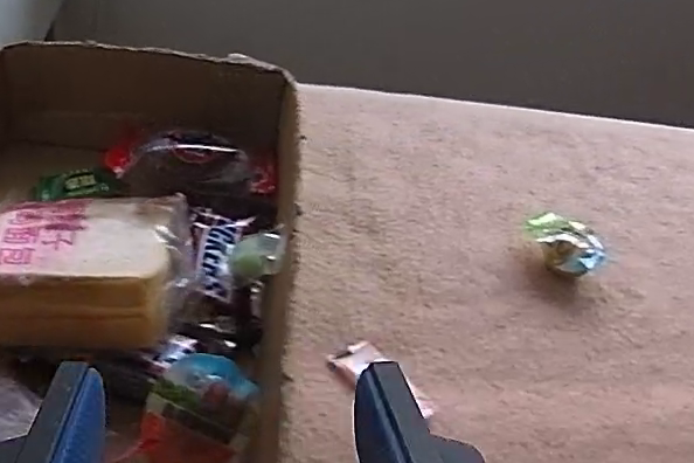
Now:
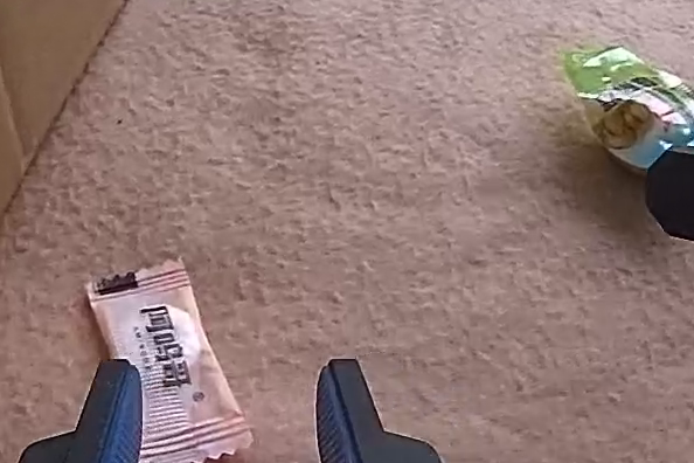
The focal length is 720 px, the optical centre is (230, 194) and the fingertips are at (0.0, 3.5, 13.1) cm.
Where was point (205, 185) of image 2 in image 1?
[365, 304]
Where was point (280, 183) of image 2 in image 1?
[402, 300]
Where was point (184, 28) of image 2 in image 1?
[318, 220]
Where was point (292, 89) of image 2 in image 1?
[391, 252]
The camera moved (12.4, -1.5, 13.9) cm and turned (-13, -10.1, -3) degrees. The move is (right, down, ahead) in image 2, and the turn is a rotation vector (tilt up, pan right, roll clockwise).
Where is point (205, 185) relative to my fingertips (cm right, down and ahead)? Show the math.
Same point in image 1: (365, 304)
Lens distortion: small
Without the rotation = (365, 304) rotated by (13, 10.1, 3) degrees = (499, 151)
Parallax in x = 499 − 205 = 294 px
Pixels from centre = 499 − 230 = 269 px
Depth = (focal length × move right − pixels from centre × move ahead) ÷ parallax = (720 × 12.4 − 269 × 13.9) ÷ 294 = (8928 − 3739.1) ÷ 294 = 5188.9 ÷ 294 = 17.6 cm
Right of the camera = (x − centre x) × depth ÷ focal length = (205 − 230) × 17.6 ÷ 720 = -0.6 cm
Down from the camera = (y − centre y) × depth ÷ focal length = (185 − 194) × 17.6 ÷ 720 = -0.2 cm
Offset = (right, down, depth) − fingertips = (-0.6, -0.2, 17.6) − (0.0, 3.5, 13.1) = (-0.6, -3.7, 4.5) cm
Between the fingers? no
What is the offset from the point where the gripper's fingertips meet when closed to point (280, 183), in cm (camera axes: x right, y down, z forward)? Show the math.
Same point in image 1: (402, 300)
Lens distortion: small
Without the rotation = (402, 300) rotated by (13, 10.1, 3) degrees = (540, 150)
Parallax in x = 540 − 280 = 260 px
Pixels from centre = 540 − 230 = 310 px
Depth = (focal length × move right − pixels from centre × move ahead) ÷ parallax = (720 × 12.4 − 310 × 13.9) ÷ 260 = (8928 − 4309) ÷ 260 = 4619 ÷ 260 = 17.8 cm
Right of the camera = (x − centre x) × depth ÷ focal length = (280 − 230) × 17.8 ÷ 720 = 1.2 cm
Down from the camera = (y − centre y) × depth ÷ focal length = (183 − 194) × 17.8 ÷ 720 = -0.3 cm
Offset = (right, down, depth) − fingertips = (1.2, -0.3, 17.8) − (0.0, 3.5, 13.1) = (1.2, -3.8, 4.7) cm
Between the fingers? no
